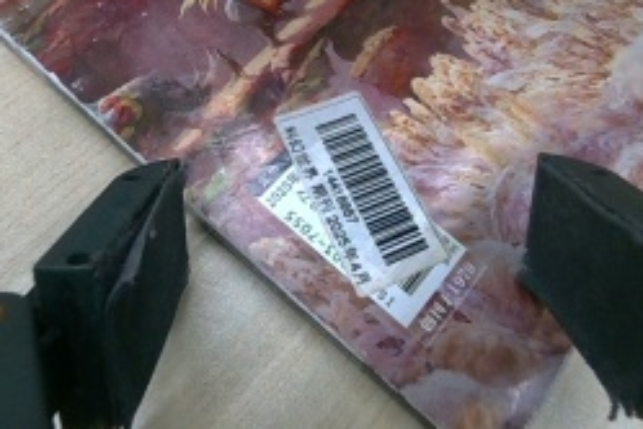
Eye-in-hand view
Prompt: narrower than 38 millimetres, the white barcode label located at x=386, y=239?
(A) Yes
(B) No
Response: (A) Yes

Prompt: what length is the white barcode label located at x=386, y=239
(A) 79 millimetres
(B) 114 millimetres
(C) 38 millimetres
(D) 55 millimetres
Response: (C) 38 millimetres

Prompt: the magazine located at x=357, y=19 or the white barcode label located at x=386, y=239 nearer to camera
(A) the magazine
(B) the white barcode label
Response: (B) the white barcode label

